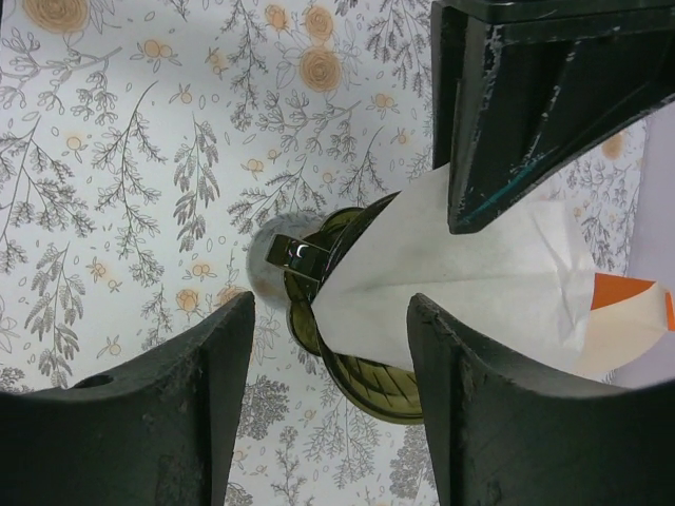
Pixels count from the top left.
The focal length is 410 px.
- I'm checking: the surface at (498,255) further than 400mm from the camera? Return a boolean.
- false
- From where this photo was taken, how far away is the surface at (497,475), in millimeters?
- 71mm
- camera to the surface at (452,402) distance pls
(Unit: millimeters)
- 92mm
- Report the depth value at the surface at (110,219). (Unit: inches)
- 12.4in
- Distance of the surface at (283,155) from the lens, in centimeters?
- 36.4cm
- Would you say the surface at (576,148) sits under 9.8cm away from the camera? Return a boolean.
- false
